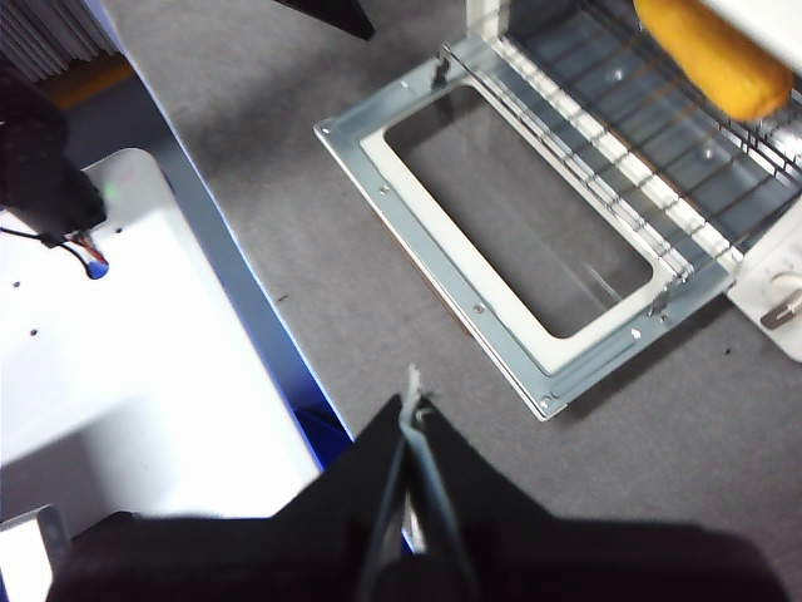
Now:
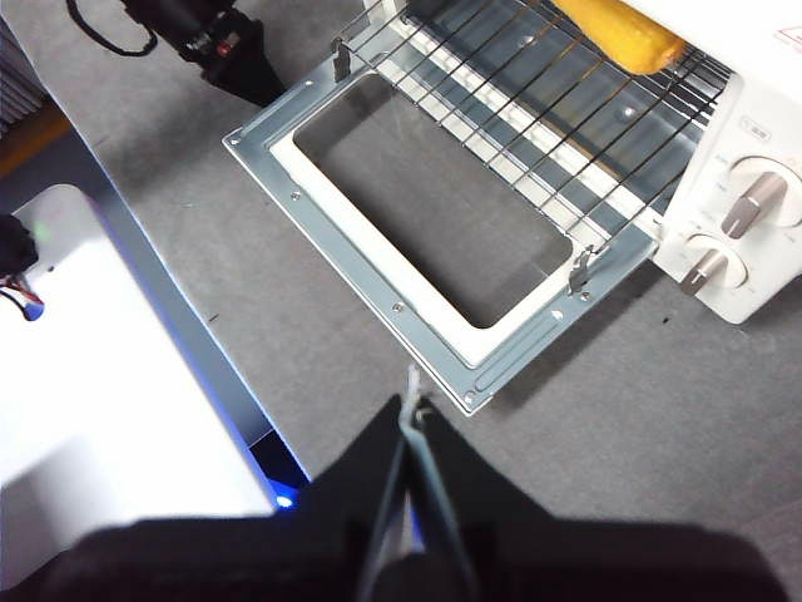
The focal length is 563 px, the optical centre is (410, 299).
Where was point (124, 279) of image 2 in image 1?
[195, 249]
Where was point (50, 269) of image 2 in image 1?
[118, 230]
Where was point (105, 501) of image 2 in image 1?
[160, 463]
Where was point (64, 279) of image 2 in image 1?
[131, 242]
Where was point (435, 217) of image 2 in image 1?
[509, 228]
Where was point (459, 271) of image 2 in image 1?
[530, 282]
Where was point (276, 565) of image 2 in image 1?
on the gripper
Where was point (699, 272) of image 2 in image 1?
[789, 309]
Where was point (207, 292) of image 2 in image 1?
[278, 272]
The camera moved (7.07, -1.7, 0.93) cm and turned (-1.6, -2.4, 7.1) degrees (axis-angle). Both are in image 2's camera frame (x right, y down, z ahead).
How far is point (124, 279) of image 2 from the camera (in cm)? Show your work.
Same point in image 1: (195, 249)
Lens distortion: small
Corrected for the turn = (195, 249) rotated by (1.6, 2.4, -7.1) degrees = (216, 259)
Shift in x = 216 - 124 = 92 px
Pixels from centre = 216 - 410 = -194 px
Depth = (focal length × move right - pixels from centre × move ahead) / shift = (563 × 7.07 - (-194) × 0.93) / 92 = (3980.41 - (-180.42)) / 92 = 4160.83 / 92 = 45.2 cm
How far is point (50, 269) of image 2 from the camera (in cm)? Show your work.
Same point in image 1: (118, 230)
Lens distortion: small
Corrected for the turn = (118, 230) rotated by (1.6, 2.4, -7.1) degrees = (139, 250)
Shift in x = 139 - 50 = 89 px
Pixels from centre = 139 - 410 = -271 px
Depth = (focal length × move right - pixels from centre × move ahead) / shift = (563 × 7.07 - (-271) × 0.93) / 89 = (3980.41 - (-252.03)) / 89 = 4232.44 / 89 = 47.6 cm
